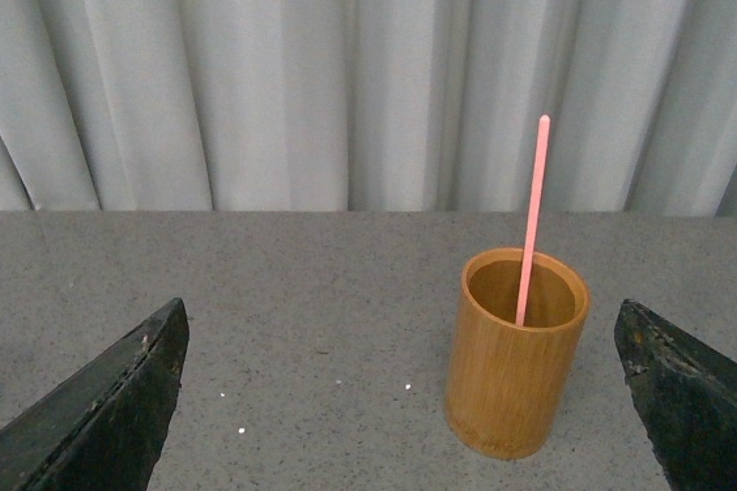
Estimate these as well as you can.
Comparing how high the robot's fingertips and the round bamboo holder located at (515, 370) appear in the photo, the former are higher.
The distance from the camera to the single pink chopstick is 36.2 cm.
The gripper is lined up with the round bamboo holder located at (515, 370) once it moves 9.6 cm right and 18.8 cm down.
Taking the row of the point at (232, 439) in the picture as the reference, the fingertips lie above it.
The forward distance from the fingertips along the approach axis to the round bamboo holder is 15.0 cm.
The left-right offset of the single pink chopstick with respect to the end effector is 11.8 cm right.
